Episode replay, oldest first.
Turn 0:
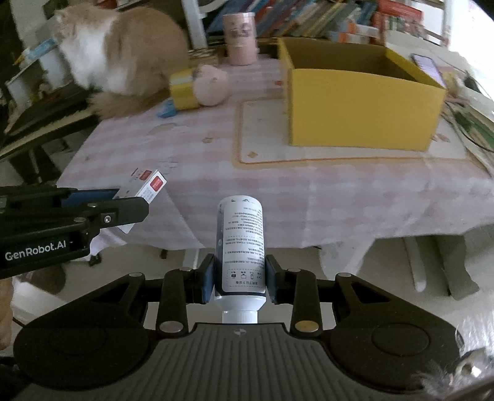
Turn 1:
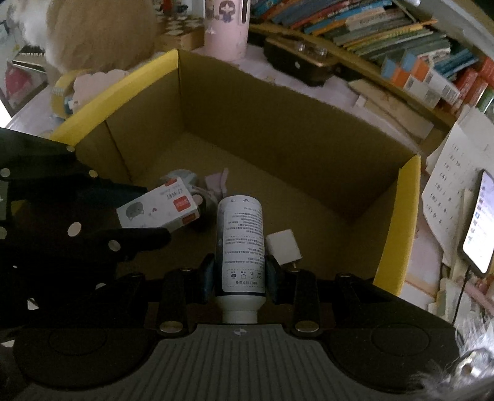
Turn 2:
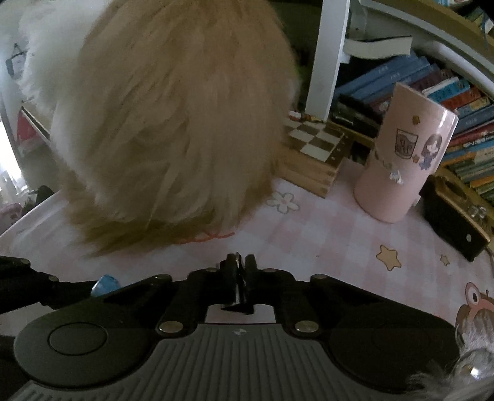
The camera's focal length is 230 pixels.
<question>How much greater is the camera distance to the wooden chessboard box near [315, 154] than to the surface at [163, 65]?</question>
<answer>0.137 metres</answer>
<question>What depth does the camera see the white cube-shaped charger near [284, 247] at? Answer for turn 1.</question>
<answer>0.192 metres</answer>
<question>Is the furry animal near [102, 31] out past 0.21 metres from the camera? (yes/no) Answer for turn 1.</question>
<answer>Yes</answer>
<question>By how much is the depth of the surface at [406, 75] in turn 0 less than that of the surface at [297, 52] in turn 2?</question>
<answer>0.213 metres</answer>
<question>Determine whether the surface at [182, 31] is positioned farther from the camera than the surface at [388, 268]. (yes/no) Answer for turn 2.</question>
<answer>No</answer>
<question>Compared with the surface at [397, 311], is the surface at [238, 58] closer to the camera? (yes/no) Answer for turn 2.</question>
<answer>No</answer>
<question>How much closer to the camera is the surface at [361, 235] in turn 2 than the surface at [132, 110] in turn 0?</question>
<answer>0.241 metres</answer>
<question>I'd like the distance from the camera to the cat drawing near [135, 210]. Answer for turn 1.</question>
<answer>0.151 metres</answer>
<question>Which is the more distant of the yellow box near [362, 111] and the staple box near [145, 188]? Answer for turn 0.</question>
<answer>The yellow box</answer>
